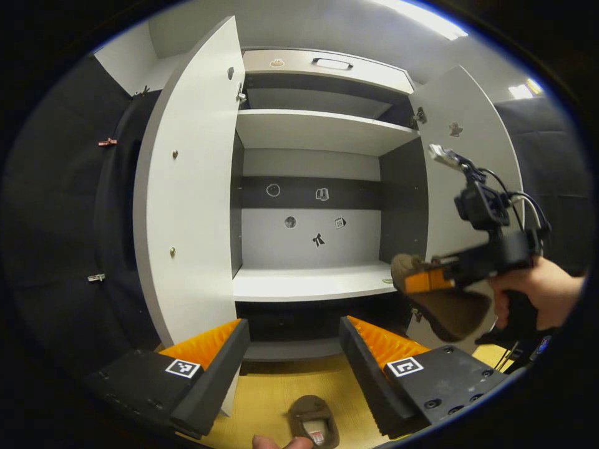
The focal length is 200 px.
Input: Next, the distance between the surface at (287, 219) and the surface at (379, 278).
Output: Straight line: 36.9 centimeters.
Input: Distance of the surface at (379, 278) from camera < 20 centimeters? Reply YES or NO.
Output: NO
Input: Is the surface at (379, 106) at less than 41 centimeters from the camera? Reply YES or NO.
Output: NO
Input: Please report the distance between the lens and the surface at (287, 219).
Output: It's 67.8 centimeters away.
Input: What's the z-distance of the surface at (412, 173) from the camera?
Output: 50.0 centimeters or so.
